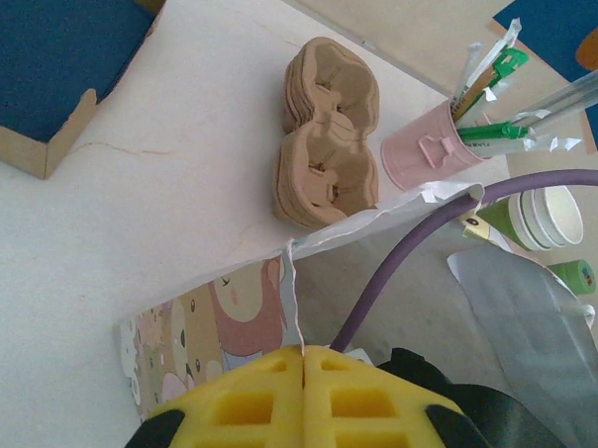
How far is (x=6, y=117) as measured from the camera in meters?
0.292

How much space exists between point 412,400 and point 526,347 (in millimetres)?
145

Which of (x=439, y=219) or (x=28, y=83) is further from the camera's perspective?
(x=28, y=83)

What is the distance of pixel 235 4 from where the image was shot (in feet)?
1.554

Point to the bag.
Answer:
[219, 315]

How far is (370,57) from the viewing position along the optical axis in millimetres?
606

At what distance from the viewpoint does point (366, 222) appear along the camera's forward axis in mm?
123

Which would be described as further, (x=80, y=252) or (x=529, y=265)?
(x=80, y=252)

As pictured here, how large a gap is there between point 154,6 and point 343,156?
24.1 cm

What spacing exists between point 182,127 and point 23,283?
19.4 centimetres

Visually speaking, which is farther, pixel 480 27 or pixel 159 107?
pixel 480 27

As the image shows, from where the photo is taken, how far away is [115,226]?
321 millimetres

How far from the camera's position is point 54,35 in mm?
330

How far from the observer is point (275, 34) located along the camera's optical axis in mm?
498

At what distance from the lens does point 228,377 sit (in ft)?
0.248

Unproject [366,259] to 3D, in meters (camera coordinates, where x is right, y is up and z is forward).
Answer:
(0.033, -0.017, 0.189)

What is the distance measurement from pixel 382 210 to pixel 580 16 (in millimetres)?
689

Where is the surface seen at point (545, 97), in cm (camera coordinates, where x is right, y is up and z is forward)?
(48.4, 24.9, 75.8)
